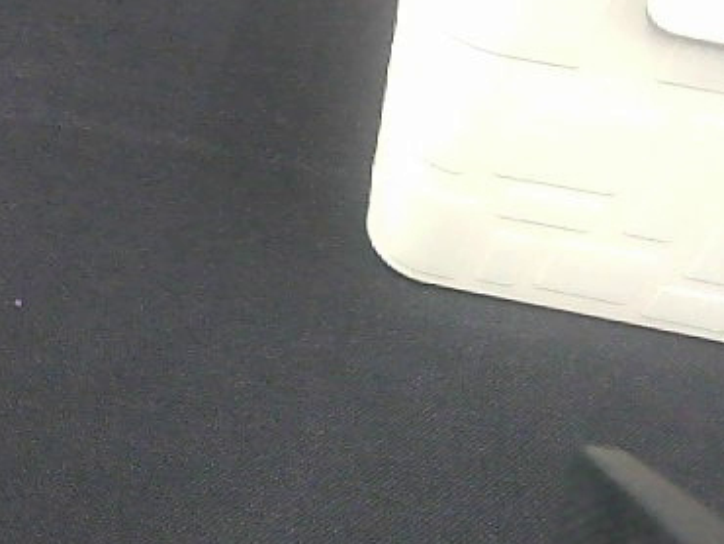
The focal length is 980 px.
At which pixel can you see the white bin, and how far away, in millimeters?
(619,141), 356 millimeters

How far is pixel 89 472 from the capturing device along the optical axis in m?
0.374

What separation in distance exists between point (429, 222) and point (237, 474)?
13.1 cm

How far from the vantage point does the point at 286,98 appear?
52.5 centimetres

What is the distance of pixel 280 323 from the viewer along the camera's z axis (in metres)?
0.432

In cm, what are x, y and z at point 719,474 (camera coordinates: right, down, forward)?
(14.4, 8.2, 41.9)

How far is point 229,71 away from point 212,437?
22.6cm

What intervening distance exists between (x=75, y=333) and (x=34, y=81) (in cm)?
16.6

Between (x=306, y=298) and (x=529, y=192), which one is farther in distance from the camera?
(x=306, y=298)

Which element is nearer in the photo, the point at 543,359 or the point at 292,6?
the point at 543,359

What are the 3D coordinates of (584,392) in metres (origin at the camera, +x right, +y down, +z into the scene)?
(0.095, 0.052, 0.434)

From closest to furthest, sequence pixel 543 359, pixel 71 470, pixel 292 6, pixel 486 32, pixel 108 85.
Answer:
pixel 486 32 < pixel 71 470 < pixel 543 359 < pixel 108 85 < pixel 292 6

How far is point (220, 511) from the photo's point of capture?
0.373m

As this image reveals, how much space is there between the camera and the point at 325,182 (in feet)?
1.609

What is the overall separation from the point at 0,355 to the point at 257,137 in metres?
0.176

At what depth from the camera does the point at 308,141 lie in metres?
0.507

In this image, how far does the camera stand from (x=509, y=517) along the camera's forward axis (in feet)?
1.284

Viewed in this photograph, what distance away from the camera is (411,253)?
439 millimetres
